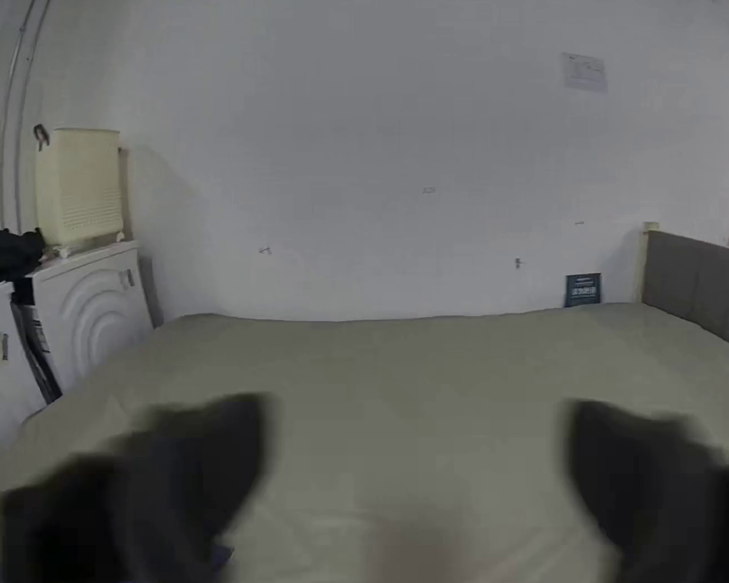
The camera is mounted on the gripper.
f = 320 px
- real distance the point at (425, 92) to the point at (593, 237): 882 mm
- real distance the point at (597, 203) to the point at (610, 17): 906 mm
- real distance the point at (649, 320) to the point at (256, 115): 1641 mm
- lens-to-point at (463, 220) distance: 1092 mm
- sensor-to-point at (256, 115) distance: 1059 mm
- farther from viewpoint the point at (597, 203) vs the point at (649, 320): The point at (597, 203)
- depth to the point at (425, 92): 968 mm
